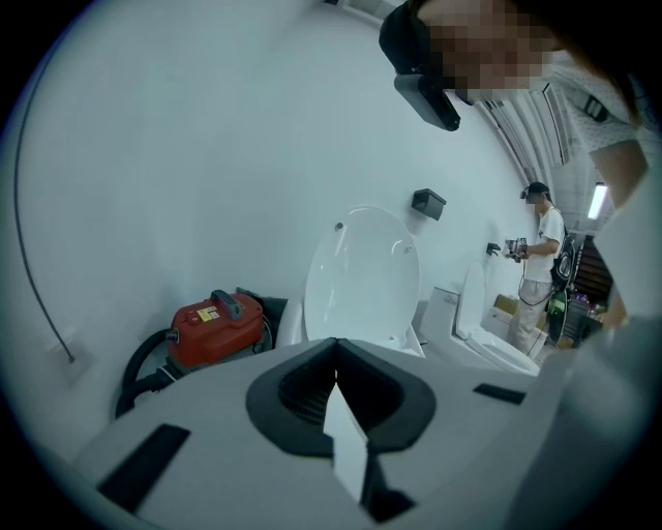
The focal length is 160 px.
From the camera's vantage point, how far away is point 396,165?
0.749 metres

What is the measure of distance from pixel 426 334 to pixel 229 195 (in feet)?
4.239

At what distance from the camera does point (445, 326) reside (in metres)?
0.720

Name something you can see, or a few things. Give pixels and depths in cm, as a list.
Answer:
- red vacuum cleaner [213,324]: 34.2 cm
- raised lid [362,274]: 43.9 cm

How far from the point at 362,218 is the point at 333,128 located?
57.7cm

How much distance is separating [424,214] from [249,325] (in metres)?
1.042

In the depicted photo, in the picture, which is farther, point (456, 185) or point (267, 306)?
point (456, 185)

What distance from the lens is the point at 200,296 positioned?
62.5 centimetres

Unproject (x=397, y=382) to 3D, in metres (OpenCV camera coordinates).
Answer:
(0.029, 0.053, 0.056)

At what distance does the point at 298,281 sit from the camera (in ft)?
2.419

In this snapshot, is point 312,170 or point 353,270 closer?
point 353,270

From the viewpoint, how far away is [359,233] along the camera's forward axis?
42.9 centimetres

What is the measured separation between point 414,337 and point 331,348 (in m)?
0.500

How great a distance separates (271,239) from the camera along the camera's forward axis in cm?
67.2

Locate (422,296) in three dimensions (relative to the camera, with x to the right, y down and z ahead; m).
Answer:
(0.617, 0.228, 0.979)

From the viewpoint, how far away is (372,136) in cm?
68.3

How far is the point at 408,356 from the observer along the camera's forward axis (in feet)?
0.253
